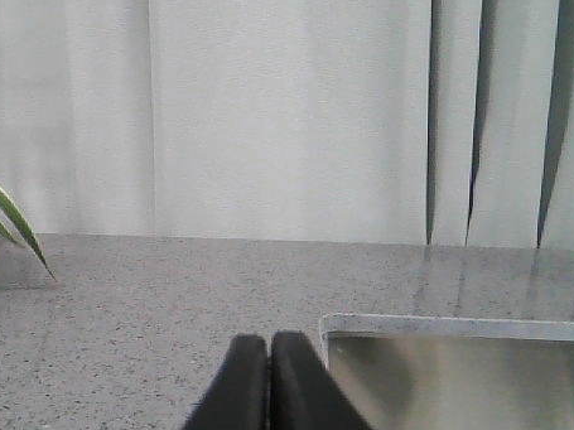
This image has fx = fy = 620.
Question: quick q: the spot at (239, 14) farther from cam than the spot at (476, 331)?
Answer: yes

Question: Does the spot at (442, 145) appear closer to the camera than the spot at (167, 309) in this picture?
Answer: no

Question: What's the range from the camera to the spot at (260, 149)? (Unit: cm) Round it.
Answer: 60 centimeters

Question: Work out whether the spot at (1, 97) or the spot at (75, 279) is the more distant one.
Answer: the spot at (1, 97)

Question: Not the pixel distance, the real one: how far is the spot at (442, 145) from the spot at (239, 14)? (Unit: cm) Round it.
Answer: 23 centimeters

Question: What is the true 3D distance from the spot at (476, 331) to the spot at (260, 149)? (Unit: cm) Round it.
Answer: 26 centimeters

